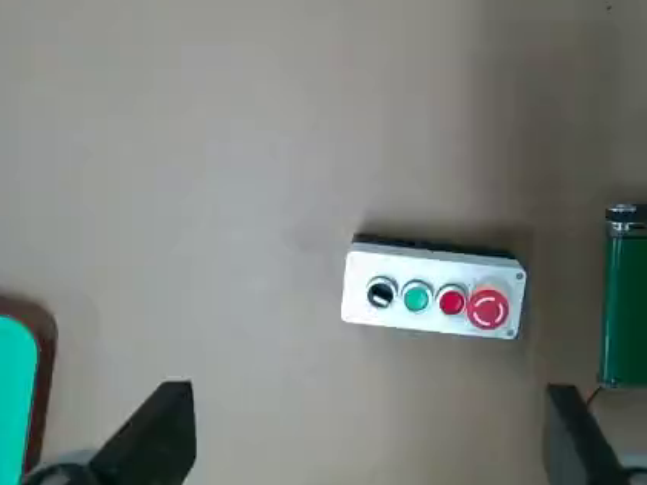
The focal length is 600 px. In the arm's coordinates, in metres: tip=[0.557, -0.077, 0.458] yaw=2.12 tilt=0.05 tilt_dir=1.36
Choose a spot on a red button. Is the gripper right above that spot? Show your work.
Red button: pixel (489, 306)
Going straight down, the gripper lands at: (388, 177)
Gap right in the picture ≈ 0.092 m
Gap up in the picture ≈ -0.109 m
Picture right, in the arm's axes = (cos(yaw), sin(yaw)) = (cos(2.12), sin(2.12)) = (-0.522, 0.853)
Picture up, in the arm's axes = (-sin(yaw), cos(yaw)) = (-0.853, -0.522)
Move = gap right × picture right + gap up × picture up = 0.092 × (-0.522, 0.853) + (-0.109) × (-0.853, -0.522) = (0.045, 0.135) m
New position = tip + move = (0.557, -0.077) + (0.045, 0.135) = (0.602, 0.058) m
Length of the move = √(0.045² + 0.135²) = 0.142 m
Lined up (within 0.02 m)? 0.142 ≥ 0.02, so no
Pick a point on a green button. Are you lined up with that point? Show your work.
Green button: pixel (418, 298)
Going straight down, the gripper lands at: (388, 177)
Gap right in the picture ≈ 0.027 m
Gap up in the picture ≈ -0.103 m
Picture right, in the arm's axes = (cos(yaw), sin(yaw)) = (cos(2.12), sin(2.12)) = (-0.522, 0.853)
Picture up, in the arm's axes = (-sin(yaw), cos(yaw)) = (-0.853, -0.522)
Move = gap right × picture right + gap up × picture up = 0.027 × (-0.522, 0.853) + (-0.103) × (-0.853, -0.522) = (0.074, 0.077) m
New position = tip + move = (0.557, -0.077) + (0.074, 0.077) = (0.631, 0.000) m
Length of the move = √(0.074² + 0.077²) = 0.107 m
Lined up (within 0.02 m)? 0.107 ≥ 0.02, so no
